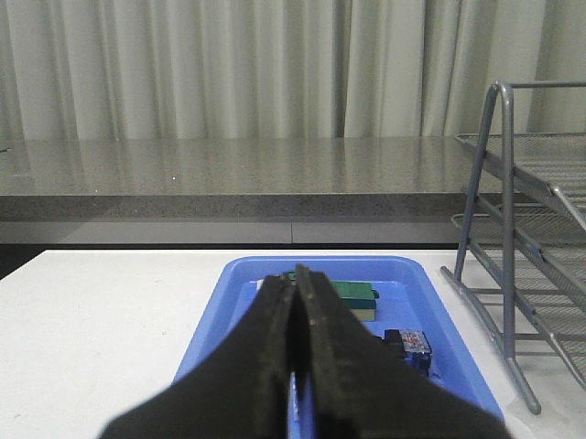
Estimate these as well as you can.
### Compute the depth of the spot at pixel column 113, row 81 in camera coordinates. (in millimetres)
1262 millimetres.

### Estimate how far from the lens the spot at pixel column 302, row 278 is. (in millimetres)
115 millimetres.

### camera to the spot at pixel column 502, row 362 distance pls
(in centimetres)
45.5 centimetres.

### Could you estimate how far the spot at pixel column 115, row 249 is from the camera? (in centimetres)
76.9 centimetres.

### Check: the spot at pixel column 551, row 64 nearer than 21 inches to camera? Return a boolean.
False

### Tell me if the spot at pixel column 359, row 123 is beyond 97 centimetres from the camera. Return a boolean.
True

